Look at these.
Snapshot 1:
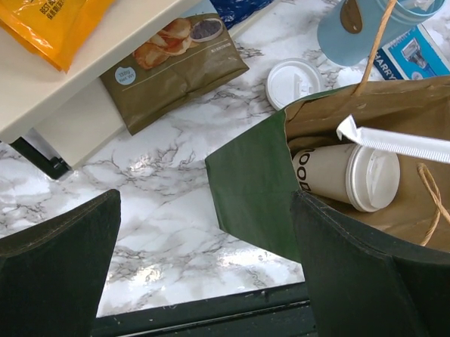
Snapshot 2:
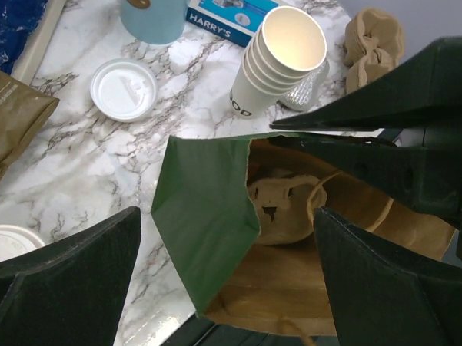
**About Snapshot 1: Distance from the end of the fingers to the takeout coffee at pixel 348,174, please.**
Roughly 24.3 centimeters.

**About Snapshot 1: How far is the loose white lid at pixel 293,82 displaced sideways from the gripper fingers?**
Right 13.0 centimeters.

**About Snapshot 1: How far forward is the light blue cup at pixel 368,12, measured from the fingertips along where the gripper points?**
Roughly 34.6 centimeters.

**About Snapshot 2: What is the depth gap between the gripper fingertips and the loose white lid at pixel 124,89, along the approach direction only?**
Roughly 29.7 centimeters.

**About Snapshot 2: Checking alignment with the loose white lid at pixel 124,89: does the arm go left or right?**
Left.

